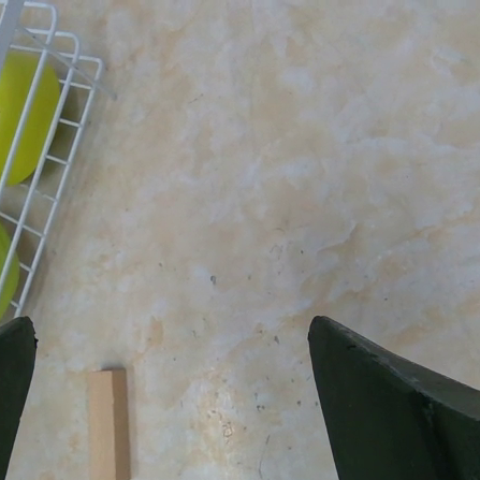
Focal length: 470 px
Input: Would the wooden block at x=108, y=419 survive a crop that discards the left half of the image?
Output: no
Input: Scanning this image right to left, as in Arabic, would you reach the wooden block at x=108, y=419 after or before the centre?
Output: after
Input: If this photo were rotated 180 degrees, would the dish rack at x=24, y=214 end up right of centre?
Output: yes
